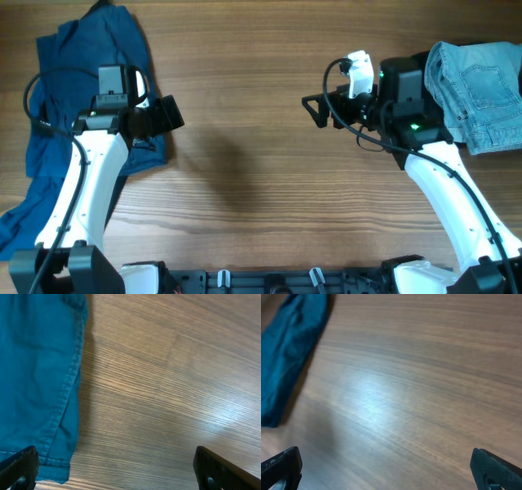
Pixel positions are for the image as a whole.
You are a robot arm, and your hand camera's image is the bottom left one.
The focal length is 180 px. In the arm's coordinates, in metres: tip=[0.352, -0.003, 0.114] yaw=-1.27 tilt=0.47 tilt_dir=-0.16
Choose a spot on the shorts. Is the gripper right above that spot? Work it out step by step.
Shorts: at (3, 376)
Going straight down, the gripper lands at: (94, 415)
Error right in the picture ≈ -0.083 m
Error up in the picture ≈ 0.045 m
Picture right, in the arm's axes = (cos(yaw), sin(yaw)) = (cos(-1.27), sin(-1.27)) = (0.296, -0.955)
Picture up, in the arm's axes = (-sin(yaw), cos(yaw)) = (0.955, 0.296)
Move = error right × picture right + error up × picture up = -0.083 × (0.296, -0.955) + 0.045 × (0.955, 0.296) = (0.018, 0.093) m
Goal = tip + move = (0.352, -0.003) + (0.018, 0.093) = (0.370, 0.090) m
Length of the move = √(0.018² + 0.093²) = 0.095 m
Lined up (within 0.02 m)? 0.095 ≥ 0.02, so no
